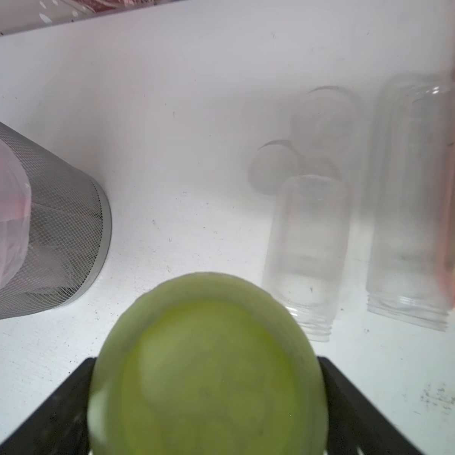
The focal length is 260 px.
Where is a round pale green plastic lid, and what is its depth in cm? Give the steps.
Position in the image: (206, 378)
Edge pixels: (95, 364), (318, 364)
Span in the image = 318 - 95 = 223 px
Real span ~ 7.5 cm
Depth = focal length * real span / span in the image = 260 * 7.5 / 223 = 8.7 cm
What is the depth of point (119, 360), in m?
0.087
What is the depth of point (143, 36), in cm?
39.0
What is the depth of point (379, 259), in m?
0.239
